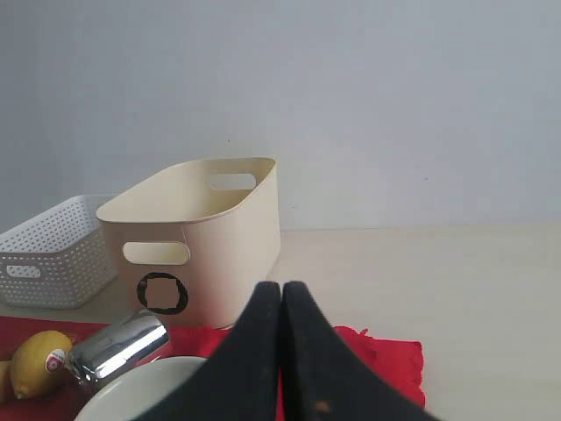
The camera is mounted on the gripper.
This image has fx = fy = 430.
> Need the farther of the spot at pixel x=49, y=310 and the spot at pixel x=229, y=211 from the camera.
The farther one is the spot at pixel x=49, y=310.
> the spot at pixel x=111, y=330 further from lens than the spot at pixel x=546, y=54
No.
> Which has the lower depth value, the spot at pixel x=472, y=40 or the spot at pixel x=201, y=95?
That would be the spot at pixel x=472, y=40.
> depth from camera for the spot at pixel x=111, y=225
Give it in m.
Close to 0.460 metres.
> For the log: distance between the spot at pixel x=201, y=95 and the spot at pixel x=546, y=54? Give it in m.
Approximately 0.476 metres.
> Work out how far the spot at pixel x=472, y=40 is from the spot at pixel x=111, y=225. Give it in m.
I'd say 0.501 metres.
